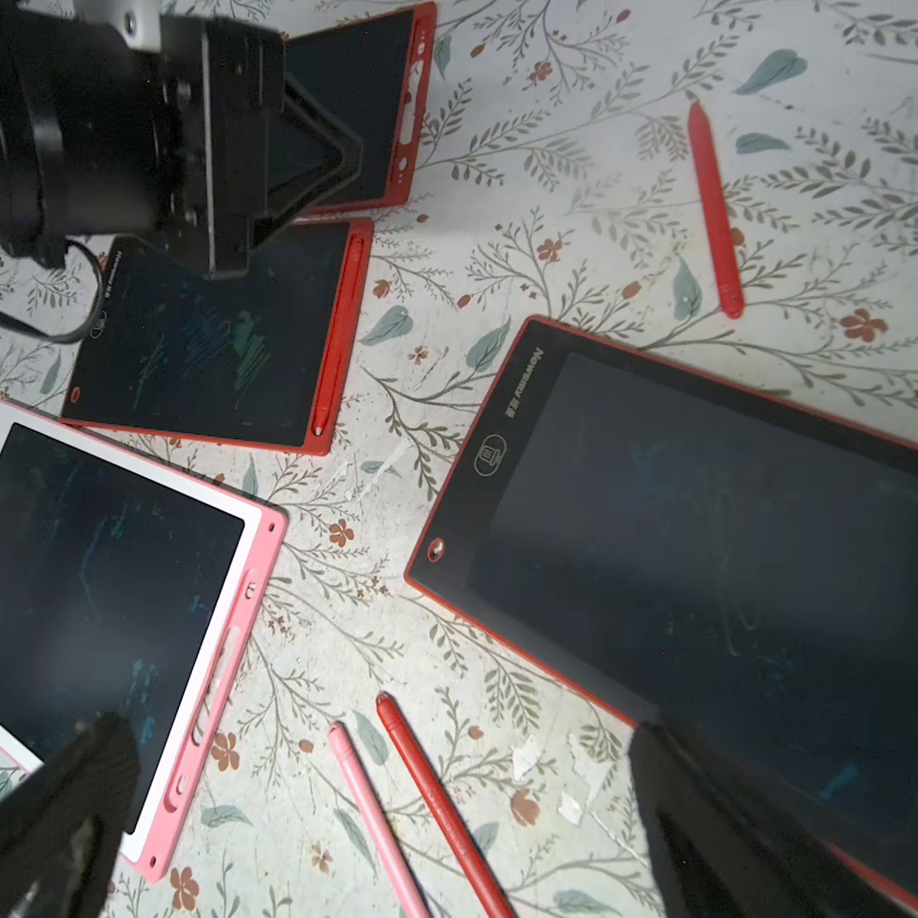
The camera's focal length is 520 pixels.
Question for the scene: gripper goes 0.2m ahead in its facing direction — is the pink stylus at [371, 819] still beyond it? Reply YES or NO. NO.
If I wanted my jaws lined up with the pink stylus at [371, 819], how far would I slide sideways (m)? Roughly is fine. Left 0.01m.
